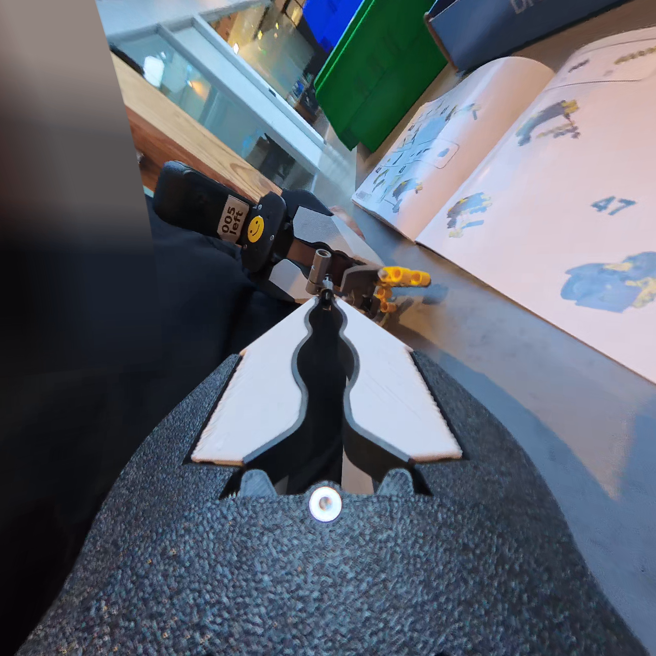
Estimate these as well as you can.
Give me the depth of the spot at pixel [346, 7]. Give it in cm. 54.0 centimeters
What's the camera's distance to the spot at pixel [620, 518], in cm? 7.9 centimeters
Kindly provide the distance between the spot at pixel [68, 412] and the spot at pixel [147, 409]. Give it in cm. 4.4 centimeters
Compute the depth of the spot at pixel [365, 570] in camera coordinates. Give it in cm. 4.4 centimeters
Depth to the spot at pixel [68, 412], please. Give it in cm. 17.9 centimeters
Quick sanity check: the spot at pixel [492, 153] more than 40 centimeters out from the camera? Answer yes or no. No
